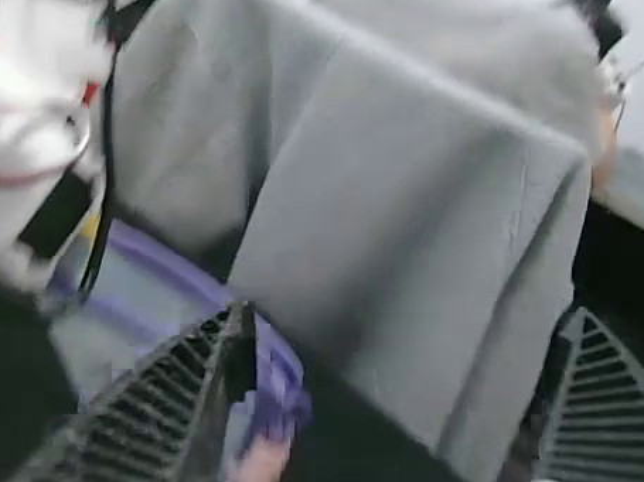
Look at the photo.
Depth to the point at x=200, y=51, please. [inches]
24.5
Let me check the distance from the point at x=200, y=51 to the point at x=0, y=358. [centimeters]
35.0
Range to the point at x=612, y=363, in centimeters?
10.2
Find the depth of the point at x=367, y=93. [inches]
22.3
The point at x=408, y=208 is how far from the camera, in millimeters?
564
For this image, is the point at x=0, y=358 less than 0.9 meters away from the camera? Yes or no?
Yes
